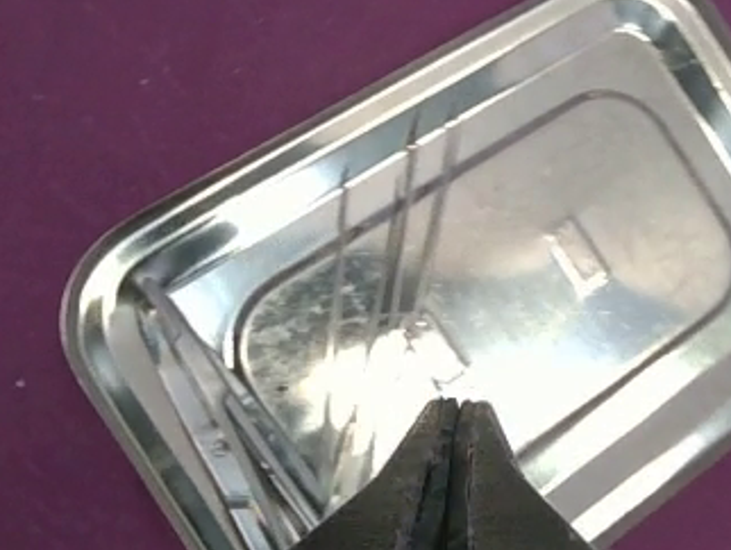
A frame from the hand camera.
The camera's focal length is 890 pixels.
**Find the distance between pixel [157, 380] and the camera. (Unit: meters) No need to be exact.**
0.28 meters.

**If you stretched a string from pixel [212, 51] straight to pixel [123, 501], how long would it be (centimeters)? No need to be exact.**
Straight line: 14 centimeters.

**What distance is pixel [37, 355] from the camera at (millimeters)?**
279 millimeters.

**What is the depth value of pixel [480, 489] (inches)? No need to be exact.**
Its depth is about 4 inches.

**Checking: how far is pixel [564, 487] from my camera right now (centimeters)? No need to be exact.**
It's about 28 centimeters away.

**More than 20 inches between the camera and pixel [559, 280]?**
Nope.

